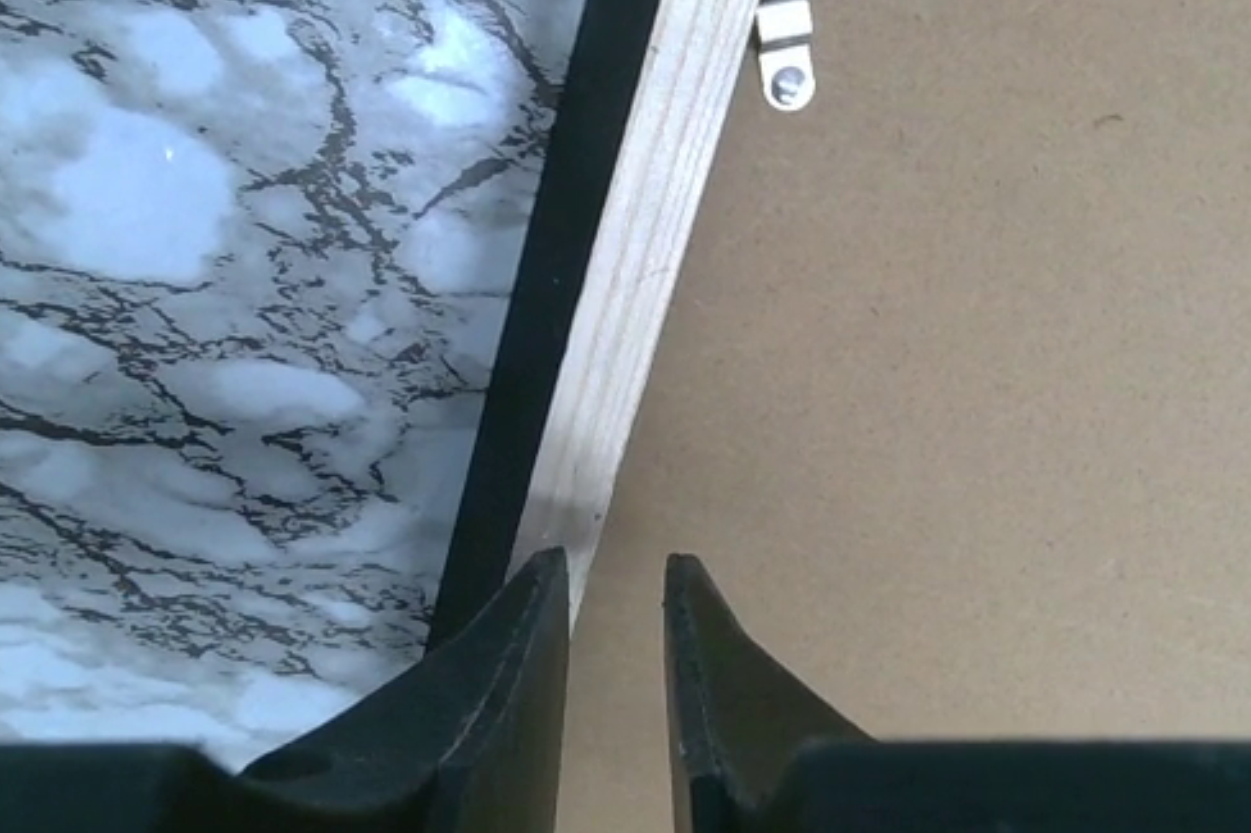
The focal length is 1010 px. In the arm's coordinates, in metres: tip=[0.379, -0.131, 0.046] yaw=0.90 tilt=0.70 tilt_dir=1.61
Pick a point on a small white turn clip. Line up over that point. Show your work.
Small white turn clip: at (783, 32)
Where the gripper would land: (579, 541)
Error right in the picture ≈ 0.041 m
Error up in the picture ≈ 0.074 m
Picture right, in the arm's axes = (cos(yaw), sin(yaw)) = (cos(0.90), sin(0.90)) = (0.622, 0.783)
Picture up, in the arm's axes = (-sin(yaw), cos(yaw)) = (-0.783, 0.622)
Move = error right × picture right + error up × picture up = 0.041 × (0.622, 0.783) + 0.074 × (-0.783, 0.622) = (-0.032, 0.078) m
New position = tip + move = (0.379, -0.131) + (-0.032, 0.078) = (0.347, -0.053) m
Length of the move = √((-0.032)² + 0.078²) = 0.084 m
Lined up before the move (within 0.02 m)? 0.084 ≥ 0.02, so no
